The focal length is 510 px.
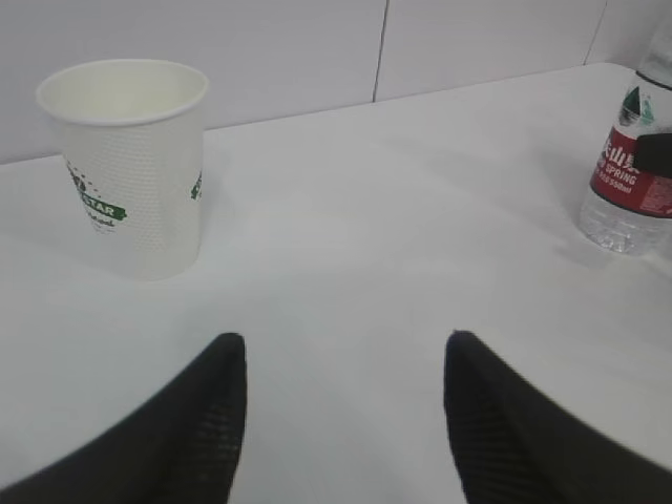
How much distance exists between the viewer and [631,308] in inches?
13.72

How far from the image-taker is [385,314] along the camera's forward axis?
323mm

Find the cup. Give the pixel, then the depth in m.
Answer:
(130, 174), 0.273 m

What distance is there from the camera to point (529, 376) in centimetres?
29.2

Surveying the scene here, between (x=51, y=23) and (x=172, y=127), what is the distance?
20.6 centimetres

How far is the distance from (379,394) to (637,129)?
0.241 meters

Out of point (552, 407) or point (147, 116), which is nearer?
point (552, 407)

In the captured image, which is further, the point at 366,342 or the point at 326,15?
the point at 326,15

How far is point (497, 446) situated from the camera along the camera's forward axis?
8.6 centimetres

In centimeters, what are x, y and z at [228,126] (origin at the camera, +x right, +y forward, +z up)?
(-11.0, 52.4, 11.0)

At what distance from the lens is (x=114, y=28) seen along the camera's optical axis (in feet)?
1.368

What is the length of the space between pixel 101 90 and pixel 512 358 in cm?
29.0

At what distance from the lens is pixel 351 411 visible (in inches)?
10.39

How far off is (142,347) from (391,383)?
13.8 cm

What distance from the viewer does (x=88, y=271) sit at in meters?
0.332

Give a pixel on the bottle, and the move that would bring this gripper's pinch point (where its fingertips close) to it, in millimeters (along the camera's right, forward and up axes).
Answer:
(632,159), offset (196, 230, 83)

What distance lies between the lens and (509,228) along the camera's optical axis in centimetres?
41.4

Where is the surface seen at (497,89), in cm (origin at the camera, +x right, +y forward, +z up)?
(20.9, 67.5, 18.9)

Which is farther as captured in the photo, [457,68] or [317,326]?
[457,68]
